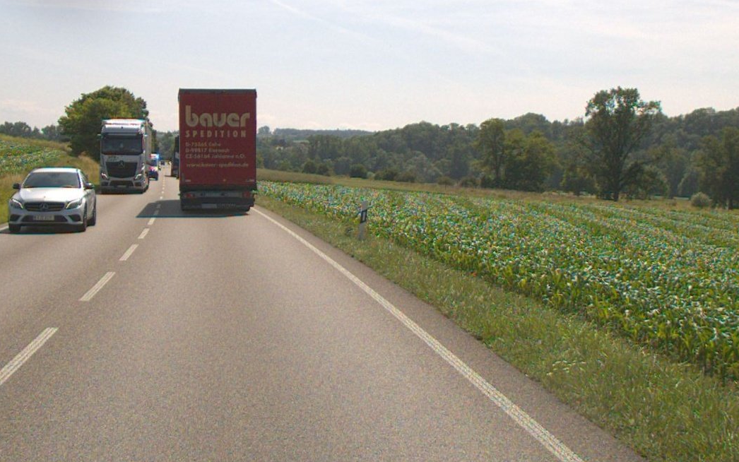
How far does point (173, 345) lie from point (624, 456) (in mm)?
4686

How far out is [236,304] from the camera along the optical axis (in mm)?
12822

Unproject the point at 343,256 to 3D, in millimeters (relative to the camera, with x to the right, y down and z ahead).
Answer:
(-473, 415, 20121)

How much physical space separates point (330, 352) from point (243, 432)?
2848mm

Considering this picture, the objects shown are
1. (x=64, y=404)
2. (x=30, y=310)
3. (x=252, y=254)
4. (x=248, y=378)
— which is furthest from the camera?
(x=252, y=254)

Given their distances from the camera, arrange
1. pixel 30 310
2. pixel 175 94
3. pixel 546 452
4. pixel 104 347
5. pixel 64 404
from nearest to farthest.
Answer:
pixel 546 452, pixel 64 404, pixel 104 347, pixel 30 310, pixel 175 94

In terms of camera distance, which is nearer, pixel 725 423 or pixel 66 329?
pixel 725 423

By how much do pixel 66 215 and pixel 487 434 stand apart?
21.7 meters

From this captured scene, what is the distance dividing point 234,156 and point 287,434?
30254 millimetres

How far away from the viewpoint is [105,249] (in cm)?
2104

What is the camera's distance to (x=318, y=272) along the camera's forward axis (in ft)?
56.1

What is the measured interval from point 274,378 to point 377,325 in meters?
3.30

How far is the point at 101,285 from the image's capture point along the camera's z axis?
14620 mm

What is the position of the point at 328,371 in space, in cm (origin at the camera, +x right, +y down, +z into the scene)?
(-32, 101, 872)

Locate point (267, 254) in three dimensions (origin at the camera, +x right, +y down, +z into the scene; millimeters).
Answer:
(-1809, 406, 20202)

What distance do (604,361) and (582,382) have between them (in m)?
0.63

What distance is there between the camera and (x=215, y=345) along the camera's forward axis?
997 cm

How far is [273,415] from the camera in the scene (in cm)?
714

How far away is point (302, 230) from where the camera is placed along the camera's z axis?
28007 millimetres

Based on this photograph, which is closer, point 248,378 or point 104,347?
point 248,378

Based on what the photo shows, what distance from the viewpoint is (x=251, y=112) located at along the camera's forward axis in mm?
36439

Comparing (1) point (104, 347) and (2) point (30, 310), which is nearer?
(1) point (104, 347)

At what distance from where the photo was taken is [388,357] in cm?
952
